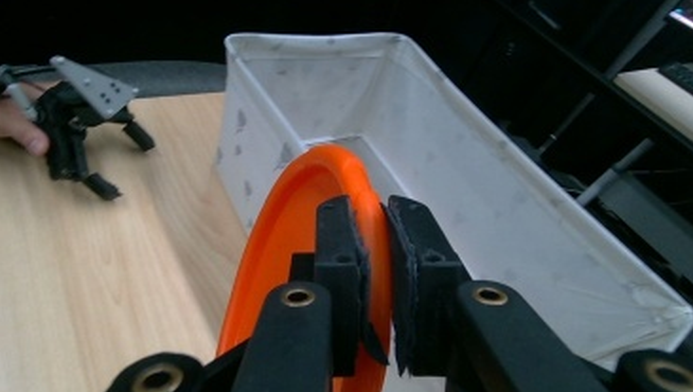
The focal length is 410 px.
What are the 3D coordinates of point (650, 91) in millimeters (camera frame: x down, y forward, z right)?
(-289, 1161, 844)

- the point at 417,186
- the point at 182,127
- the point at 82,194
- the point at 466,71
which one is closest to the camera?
the point at 82,194

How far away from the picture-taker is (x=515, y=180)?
507 mm

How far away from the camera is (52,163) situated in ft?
1.401

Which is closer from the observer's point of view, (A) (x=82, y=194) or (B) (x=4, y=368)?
(B) (x=4, y=368)

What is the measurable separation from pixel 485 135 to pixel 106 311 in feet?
1.549

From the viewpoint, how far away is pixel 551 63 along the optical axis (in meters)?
1.151

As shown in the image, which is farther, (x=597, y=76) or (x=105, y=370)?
(x=597, y=76)

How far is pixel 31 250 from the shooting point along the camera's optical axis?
0.412m

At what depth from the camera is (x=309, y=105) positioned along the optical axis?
0.596 metres

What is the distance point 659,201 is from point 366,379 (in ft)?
6.016

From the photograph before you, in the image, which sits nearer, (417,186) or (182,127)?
(182,127)

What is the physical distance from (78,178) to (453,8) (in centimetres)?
154.1

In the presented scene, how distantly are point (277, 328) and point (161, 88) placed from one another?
4.076 ft

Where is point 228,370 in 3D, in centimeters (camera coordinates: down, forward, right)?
(2.8, 6.4, -1.9)

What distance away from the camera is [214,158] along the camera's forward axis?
22.65 inches

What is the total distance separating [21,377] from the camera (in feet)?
1.122

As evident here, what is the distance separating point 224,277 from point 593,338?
423 millimetres

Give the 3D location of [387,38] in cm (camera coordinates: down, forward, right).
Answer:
(-22.0, 57.9, 5.7)

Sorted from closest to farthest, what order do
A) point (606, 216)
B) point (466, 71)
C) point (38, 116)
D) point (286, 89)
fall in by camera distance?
point (38, 116) < point (286, 89) < point (466, 71) < point (606, 216)

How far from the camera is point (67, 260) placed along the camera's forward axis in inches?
16.44

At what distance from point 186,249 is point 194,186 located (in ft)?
0.317

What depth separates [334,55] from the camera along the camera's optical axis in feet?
1.797
